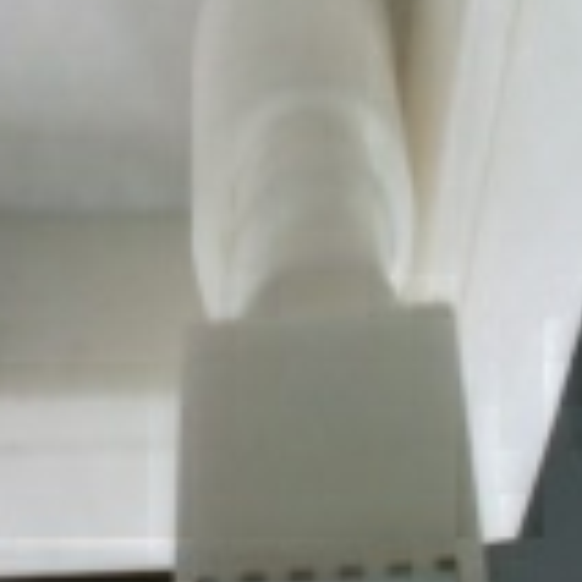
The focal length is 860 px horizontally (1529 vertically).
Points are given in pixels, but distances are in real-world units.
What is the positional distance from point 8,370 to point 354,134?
6.5 centimetres

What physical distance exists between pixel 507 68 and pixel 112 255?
71 millimetres

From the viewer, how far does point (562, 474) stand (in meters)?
0.206

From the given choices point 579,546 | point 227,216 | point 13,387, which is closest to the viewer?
point 227,216

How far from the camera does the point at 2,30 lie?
142 millimetres

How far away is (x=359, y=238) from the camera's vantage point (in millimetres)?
98

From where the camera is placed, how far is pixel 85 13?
14.2 cm

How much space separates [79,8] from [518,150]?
0.229 feet

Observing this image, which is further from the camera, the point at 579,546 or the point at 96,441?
the point at 579,546

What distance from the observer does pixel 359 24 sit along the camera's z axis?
0.429 feet

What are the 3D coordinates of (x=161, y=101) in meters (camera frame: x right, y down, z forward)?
(-0.022, -0.018, 0.150)

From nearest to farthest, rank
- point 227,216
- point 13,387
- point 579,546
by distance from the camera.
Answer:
point 227,216, point 13,387, point 579,546

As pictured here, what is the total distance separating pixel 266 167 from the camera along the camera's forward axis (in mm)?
105

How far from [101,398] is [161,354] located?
11 millimetres

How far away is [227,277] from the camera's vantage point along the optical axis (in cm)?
11.2

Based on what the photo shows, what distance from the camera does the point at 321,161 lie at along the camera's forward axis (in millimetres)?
101

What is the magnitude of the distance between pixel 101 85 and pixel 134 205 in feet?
0.051

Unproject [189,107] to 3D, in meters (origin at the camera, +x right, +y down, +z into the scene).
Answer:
(-0.017, -0.018, 0.151)

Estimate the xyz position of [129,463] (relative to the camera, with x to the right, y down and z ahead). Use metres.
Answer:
(-0.028, 0.017, 0.147)

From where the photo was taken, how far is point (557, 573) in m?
0.223

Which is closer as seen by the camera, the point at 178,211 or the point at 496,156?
the point at 496,156

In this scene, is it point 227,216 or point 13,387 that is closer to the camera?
point 227,216
